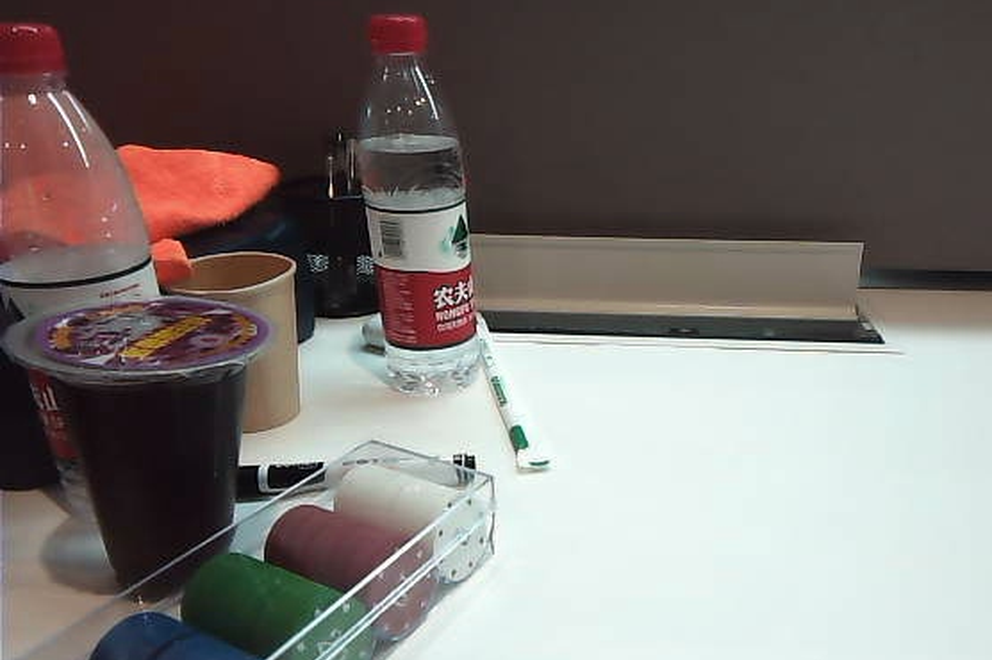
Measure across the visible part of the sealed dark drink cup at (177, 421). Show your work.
Physical span ≈ 10.6 cm
Edge pixels: (122, 303), (227, 525)
Span in pixels = sqrt((227 - 122)^2 + (525 - 303)^2) = 246 px
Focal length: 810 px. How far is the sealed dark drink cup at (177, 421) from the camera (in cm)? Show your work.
Distance = focal length * physical span / span in pixels = 810 * 10.6 / 246 = 34.9 cm
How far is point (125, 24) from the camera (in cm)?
67.8
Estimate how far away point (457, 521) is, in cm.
35.6
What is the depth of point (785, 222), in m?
0.723
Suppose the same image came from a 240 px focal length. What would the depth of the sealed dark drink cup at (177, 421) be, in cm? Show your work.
Distance = focal length * physical span / span in pixels = 240 * 10.6 / 246 = 10.3 cm
